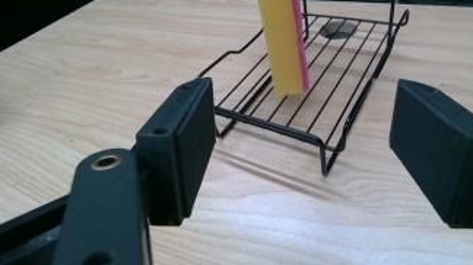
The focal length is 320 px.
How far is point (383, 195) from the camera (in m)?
0.231
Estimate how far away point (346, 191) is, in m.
0.238
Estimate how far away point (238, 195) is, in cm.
25.1
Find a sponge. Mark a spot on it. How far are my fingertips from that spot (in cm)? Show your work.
Where the fingertips would meet: at (301, 108), depth: about 11.2 cm
Sponge: at (282, 18), depth: about 23.3 cm
Forward = object depth - fingertip depth = 23.3 - 11.2 = 12.1 cm
Right of the fingertips: about -0.5 cm
Down from the fingertips: about -5.9 cm
Distance = sqrt(forward^2 + right^2 + down^2) = sqrt(12.1^2 + (-0.5)^2 + (-5.9)^2) = 13.5 cm
